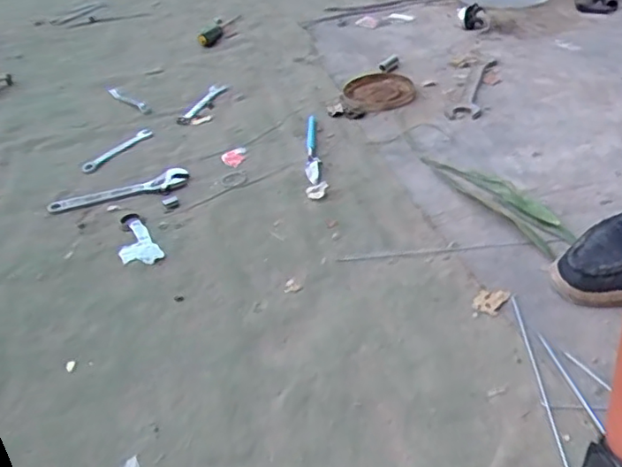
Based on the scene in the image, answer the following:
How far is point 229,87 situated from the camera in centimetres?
113.8

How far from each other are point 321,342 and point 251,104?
1.952 ft

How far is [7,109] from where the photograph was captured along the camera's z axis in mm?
1117

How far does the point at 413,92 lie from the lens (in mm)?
1031

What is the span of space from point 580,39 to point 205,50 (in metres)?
0.766

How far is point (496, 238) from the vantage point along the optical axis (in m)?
0.708

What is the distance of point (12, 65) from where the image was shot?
1329 millimetres

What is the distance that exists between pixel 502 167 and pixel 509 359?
349mm

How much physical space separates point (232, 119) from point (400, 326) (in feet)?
1.853

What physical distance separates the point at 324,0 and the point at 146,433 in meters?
1.241

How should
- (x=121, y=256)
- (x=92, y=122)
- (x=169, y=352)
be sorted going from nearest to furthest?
(x=169, y=352)
(x=121, y=256)
(x=92, y=122)

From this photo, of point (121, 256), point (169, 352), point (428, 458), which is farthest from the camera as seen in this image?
point (121, 256)

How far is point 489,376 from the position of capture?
21.56 inches

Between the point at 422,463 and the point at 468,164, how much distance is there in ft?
1.569

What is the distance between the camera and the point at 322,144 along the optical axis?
928mm

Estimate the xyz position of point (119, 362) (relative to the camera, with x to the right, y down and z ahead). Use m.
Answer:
(-0.192, 0.129, 0.611)

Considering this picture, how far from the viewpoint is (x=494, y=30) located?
1.212 metres

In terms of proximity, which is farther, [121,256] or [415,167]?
[415,167]

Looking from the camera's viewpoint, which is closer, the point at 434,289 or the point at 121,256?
the point at 434,289

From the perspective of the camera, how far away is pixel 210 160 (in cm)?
93.4

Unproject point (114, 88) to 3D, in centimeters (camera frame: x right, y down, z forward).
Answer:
(-36.7, -27.1, 114.0)

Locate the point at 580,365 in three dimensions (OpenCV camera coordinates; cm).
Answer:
(24.8, 12.2, 53.8)

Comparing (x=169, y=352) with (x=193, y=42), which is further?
(x=193, y=42)
